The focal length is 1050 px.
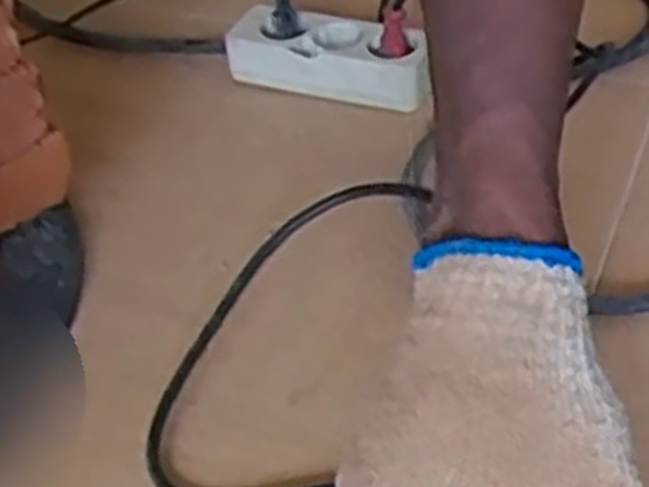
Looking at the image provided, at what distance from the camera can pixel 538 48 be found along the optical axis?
1.226 ft

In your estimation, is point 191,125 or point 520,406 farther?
point 191,125

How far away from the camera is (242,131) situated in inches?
30.97

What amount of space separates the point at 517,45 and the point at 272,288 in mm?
301

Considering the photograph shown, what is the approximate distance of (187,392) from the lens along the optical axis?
584mm

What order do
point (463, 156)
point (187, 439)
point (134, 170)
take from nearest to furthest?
point (463, 156), point (187, 439), point (134, 170)

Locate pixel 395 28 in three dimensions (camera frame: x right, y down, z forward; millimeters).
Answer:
(52, -158, 762)

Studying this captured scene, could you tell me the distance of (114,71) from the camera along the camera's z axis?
0.86 meters

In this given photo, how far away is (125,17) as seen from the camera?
927 millimetres

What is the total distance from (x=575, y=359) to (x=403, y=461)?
0.06m

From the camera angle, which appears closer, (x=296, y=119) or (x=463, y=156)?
(x=463, y=156)

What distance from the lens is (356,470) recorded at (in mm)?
345

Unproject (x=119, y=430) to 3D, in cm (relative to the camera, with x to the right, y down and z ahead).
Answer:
(-11.1, 10.2, 58.9)

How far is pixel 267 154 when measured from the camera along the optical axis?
0.76m

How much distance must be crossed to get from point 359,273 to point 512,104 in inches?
12.08

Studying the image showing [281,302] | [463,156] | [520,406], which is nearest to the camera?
[520,406]

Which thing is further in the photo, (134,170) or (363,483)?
(134,170)

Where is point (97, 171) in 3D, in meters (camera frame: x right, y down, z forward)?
(-0.163, -0.052, 0.773)

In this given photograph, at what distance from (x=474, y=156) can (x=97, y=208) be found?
17.08 inches

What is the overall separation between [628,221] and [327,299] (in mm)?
201

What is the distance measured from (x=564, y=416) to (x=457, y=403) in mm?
34

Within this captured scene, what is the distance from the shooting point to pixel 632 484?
32.0 cm

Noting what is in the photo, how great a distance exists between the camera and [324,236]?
0.66 m
